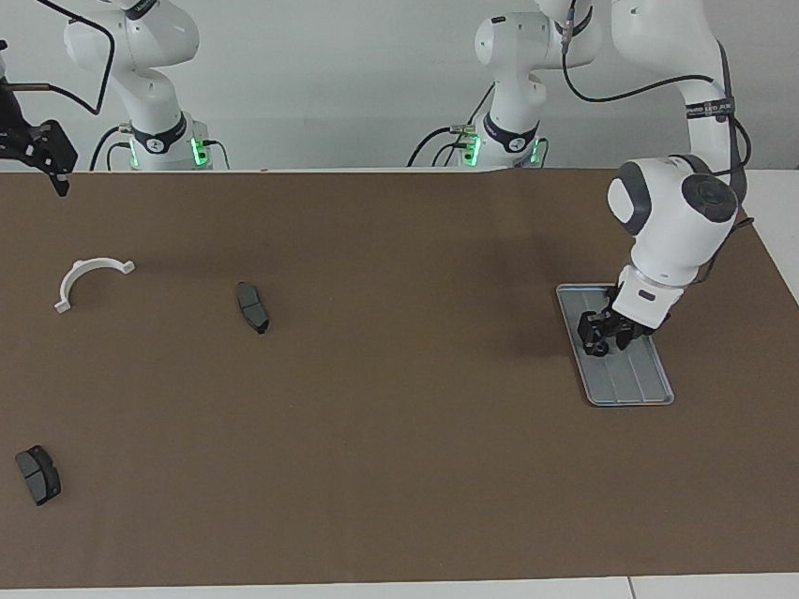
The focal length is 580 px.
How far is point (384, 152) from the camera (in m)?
2.042
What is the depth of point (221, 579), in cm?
77.8
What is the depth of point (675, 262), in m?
0.742
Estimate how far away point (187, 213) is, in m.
1.172
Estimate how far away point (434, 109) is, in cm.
190.5
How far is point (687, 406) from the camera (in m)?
0.946
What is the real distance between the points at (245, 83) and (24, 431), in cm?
123.5
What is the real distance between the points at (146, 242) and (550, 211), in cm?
81.6
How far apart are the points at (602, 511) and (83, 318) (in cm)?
89.7
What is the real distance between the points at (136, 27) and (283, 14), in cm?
64.3
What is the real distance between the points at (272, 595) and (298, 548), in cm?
6.6
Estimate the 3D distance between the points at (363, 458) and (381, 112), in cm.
132.5
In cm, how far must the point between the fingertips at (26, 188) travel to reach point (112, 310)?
35.6
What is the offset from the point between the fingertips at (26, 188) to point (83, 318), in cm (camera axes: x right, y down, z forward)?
-6.4, 18.0, 30.3
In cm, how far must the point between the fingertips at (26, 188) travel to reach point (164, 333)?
36.6
